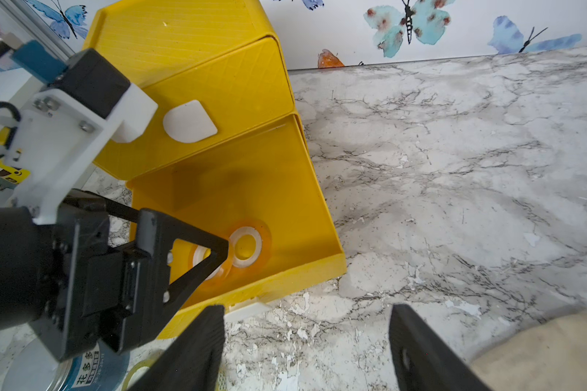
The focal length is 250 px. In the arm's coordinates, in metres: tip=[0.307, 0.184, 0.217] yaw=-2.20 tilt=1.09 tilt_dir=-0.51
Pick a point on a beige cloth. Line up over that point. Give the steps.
Beige cloth: pixel (570, 360)
Spot straight below the gripper: (342, 350)
Error right in the picture ≈ 0.200 m
Error up in the picture ≈ -0.006 m
Picture right, in the arm's axes = (cos(yaw), sin(yaw)) = (cos(-2.20), sin(-2.20)) = (-0.589, -0.808)
Picture up, in the arm's axes = (-sin(yaw), cos(yaw)) = (0.808, -0.589)
Move = error right * picture right + error up * picture up = 0.200 * (-0.589, -0.808) + (-0.006) * (0.808, -0.589) = (-0.123, -0.158) m
Target = tip + move = (0.307, 0.184) + (-0.123, -0.158) = (0.184, 0.026) m
Length of the move = sqrt((-0.123)^2 + (-0.158)^2) = 0.200 m
Lined up already (within 0.02 m)? 0.200 >= 0.02, so no
